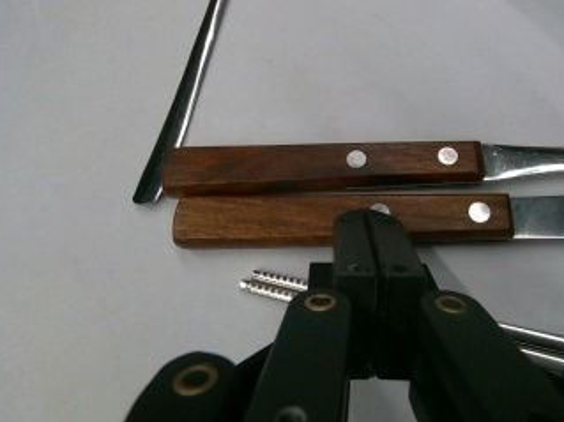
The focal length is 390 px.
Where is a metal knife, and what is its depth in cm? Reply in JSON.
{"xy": [220, 221], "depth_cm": 11.1}
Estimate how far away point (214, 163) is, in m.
0.118
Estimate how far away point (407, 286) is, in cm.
7.1
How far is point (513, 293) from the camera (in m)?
0.107
